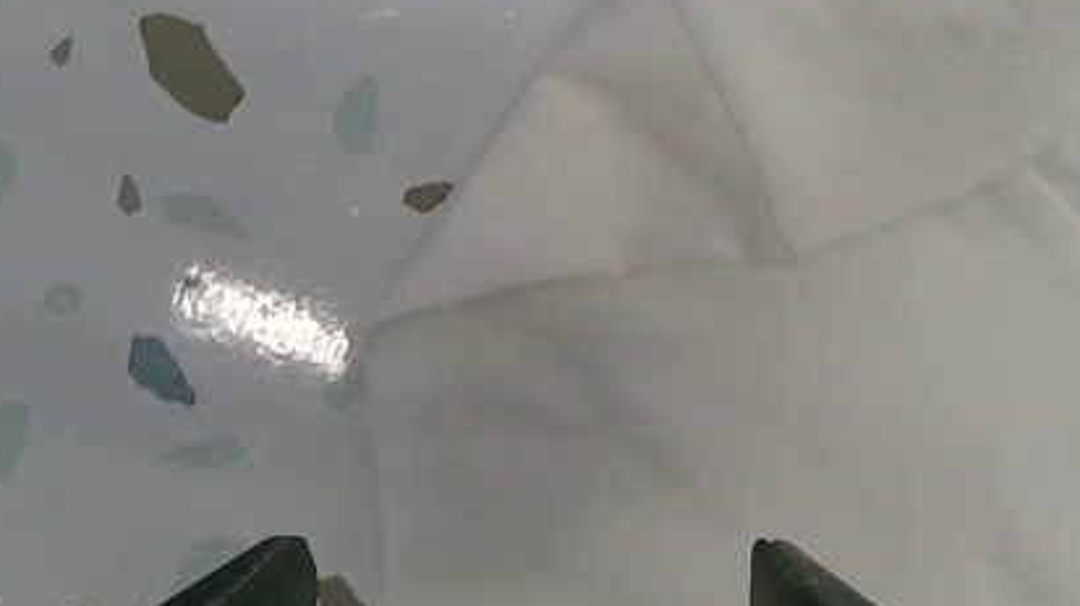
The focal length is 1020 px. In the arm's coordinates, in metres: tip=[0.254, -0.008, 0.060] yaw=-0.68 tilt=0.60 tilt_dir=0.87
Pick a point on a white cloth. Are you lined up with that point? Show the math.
White cloth: at (937, 239)
Going straight down, the gripper lands at: (534, 454)
Gap right in the picture ≈ 0.076 m
Gap up in the picture ≈ 0.042 m
Picture right, in the arm's axes = (cos(yaw), sin(yaw)) = (cos(-0.68), sin(-0.68)) = (0.778, -0.629)
Picture up, in the arm's axes = (-sin(yaw), cos(yaw)) = (0.629, 0.778)
Move = gap right × picture right + gap up × picture up = 0.076 × (0.778, -0.629) + 0.042 × (0.629, 0.778) = (0.086, -0.015) m
Target = tip + move = (0.254, -0.008) + (0.086, -0.015) = (0.340, -0.023) m
Length of the move = √(0.086² + (-0.015)²) = 0.087 m
Lined up (within 0.02 m)? 0.087 ≥ 0.02, so no
